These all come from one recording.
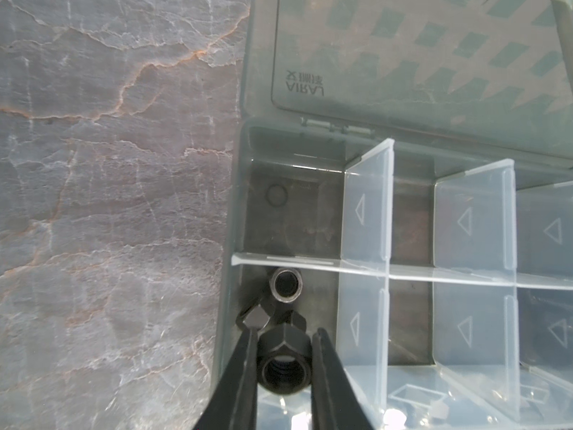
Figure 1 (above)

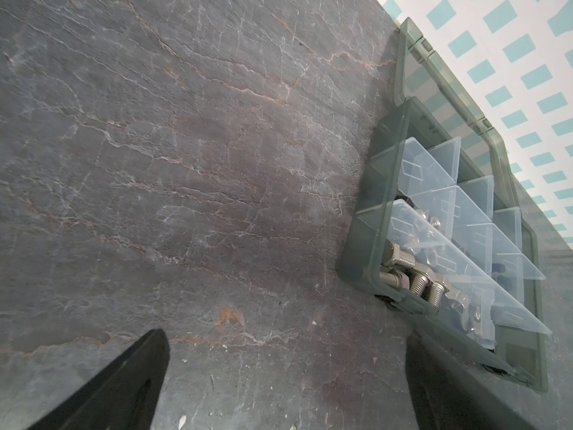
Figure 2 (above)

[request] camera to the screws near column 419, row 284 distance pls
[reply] 9.9 in
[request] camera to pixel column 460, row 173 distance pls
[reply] 12.4 in
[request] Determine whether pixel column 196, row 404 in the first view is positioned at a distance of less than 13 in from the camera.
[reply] Yes
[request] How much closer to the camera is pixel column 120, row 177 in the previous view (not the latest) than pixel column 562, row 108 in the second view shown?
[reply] 10.4 in
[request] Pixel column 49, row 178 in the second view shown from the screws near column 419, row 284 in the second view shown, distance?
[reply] 12.1 in
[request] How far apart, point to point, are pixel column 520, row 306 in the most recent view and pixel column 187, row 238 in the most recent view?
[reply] 14.0 in
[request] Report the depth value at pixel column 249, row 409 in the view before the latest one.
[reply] 2.8 in
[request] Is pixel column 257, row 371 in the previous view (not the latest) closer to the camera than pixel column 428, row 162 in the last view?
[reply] Yes
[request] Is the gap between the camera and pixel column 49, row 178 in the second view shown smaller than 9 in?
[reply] Yes
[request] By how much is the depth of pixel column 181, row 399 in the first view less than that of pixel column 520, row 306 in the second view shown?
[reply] 4.9 in
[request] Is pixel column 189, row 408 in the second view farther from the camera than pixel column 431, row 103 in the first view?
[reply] No
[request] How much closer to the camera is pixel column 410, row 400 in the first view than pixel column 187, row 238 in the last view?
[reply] 1.3 in
